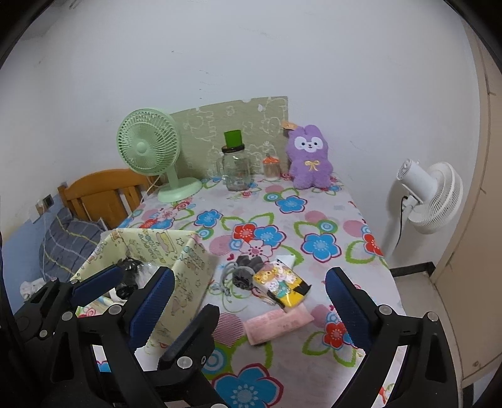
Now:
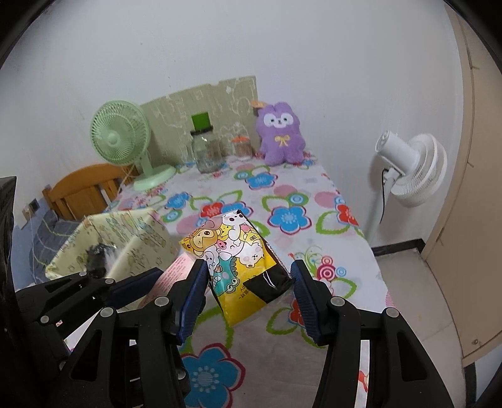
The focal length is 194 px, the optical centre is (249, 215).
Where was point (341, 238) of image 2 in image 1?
[368, 268]
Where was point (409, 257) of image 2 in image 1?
[419, 280]
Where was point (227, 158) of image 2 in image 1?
[255, 176]
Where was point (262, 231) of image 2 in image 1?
[296, 257]
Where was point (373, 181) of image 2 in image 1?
[392, 208]
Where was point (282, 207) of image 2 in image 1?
[314, 234]
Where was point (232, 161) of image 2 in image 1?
[260, 180]
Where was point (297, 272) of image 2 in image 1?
on the gripper
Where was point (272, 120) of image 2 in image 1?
[303, 143]
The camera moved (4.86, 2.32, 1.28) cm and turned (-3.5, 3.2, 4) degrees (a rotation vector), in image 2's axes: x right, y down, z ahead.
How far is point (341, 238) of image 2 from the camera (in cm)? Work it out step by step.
Match in image 1: (368, 268)
Lens distortion: too large to triangulate
Depth: about 29.0 cm
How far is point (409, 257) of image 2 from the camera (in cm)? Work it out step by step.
Match in image 1: (419, 280)
Lens distortion: too large to triangulate
Depth: about 94.9 cm
